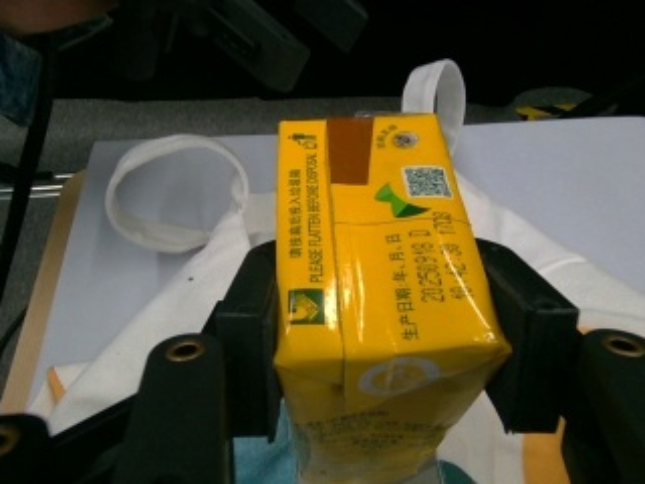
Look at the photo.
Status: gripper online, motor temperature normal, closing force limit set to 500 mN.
In the actual world, pixel 611,412 is how far from the yellow drink carton seen at 379,293? (in cm)
Answer: 3.5
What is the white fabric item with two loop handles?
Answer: It looks like a white tote bag.
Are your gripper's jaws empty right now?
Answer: No, there is something between your jaws.
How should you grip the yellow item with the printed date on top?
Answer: Hold it by its sides with gentle, steady pressure so that it doesn't get crushed or leak.
From where this photo was taken, how far away is the yellow drink carton seen at 379,293? (in cm)
Answer: 7.2
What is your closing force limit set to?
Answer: Your closing force limit is set to 500 mN.
